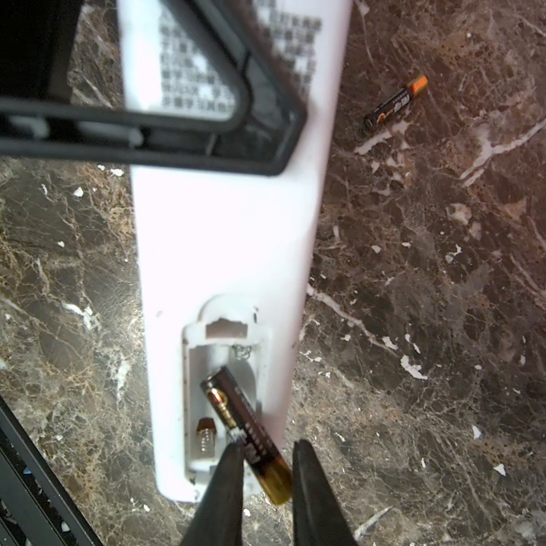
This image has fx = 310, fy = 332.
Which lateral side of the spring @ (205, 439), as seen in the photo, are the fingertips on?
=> right
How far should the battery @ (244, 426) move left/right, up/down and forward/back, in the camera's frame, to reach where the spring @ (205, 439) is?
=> left 1.6 cm, down 1.4 cm, forward 2.0 cm
